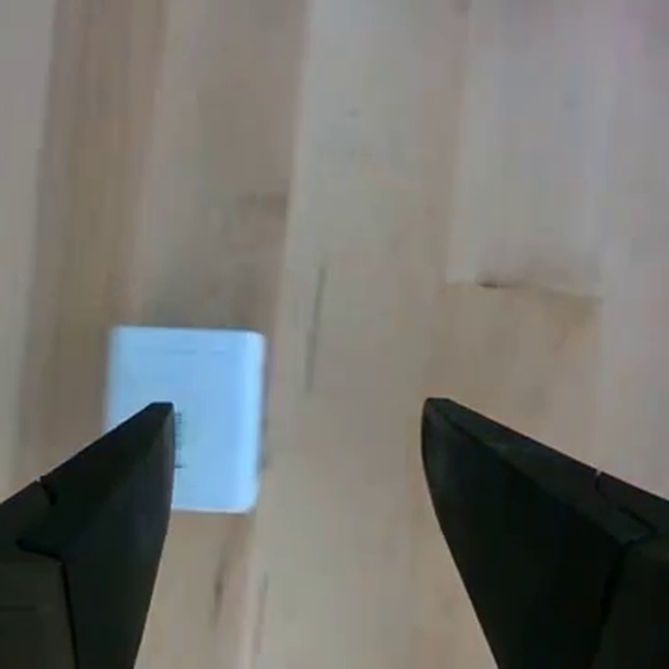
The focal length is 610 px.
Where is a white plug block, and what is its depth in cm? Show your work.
Pixel: (192, 368)
Edges: (181, 509), (187, 329)
Size in pixels = √((187 − 181)² + (509 − 329)²) = 180 px
True size ≈ 4.3 cm
Depth = focal length × true size ÷ size in pixels = 610 × 4.3 ÷ 180 = 14.6 cm
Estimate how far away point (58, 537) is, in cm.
6.1
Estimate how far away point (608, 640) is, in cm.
6.1
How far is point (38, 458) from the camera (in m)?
0.175
